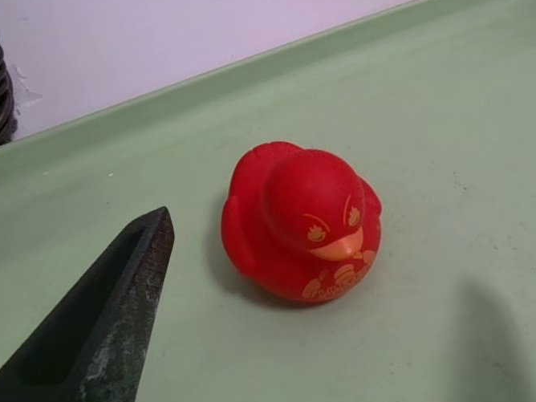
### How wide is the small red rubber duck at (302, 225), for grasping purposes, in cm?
about 4.5 cm

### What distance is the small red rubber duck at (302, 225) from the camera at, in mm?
about 124 mm

